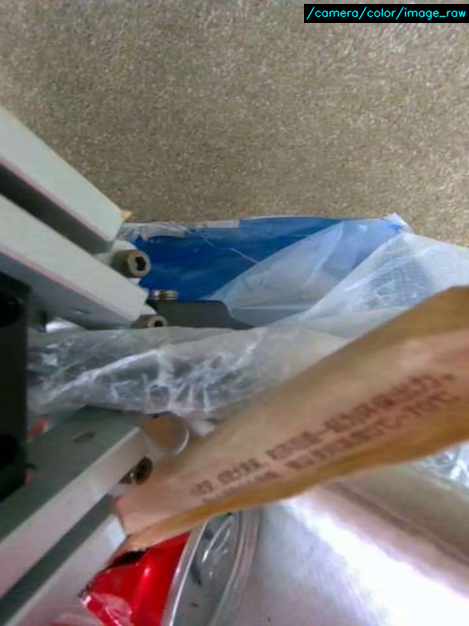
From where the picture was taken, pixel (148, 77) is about 0.247 meters away.
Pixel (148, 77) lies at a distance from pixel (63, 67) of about 0.049 meters.
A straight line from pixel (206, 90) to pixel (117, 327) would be 0.237 meters long.
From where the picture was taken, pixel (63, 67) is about 0.243 meters away.
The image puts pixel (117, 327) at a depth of 0.098 meters.
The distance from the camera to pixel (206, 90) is 0.252 meters.
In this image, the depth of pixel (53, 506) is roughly 0.065 meters.
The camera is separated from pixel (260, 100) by 0.256 meters.
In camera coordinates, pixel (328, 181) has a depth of 0.285 meters.
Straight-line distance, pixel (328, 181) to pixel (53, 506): 0.285 meters.
